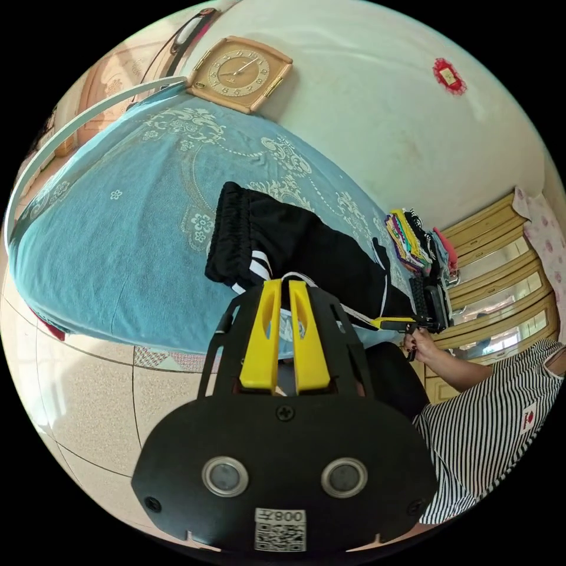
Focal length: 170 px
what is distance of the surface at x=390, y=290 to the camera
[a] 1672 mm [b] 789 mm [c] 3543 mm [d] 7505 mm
[b]
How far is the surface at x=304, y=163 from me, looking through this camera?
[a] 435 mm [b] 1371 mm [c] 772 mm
[c]
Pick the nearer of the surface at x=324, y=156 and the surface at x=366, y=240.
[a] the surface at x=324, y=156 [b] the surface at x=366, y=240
[b]
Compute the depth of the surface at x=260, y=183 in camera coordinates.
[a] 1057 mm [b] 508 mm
[b]
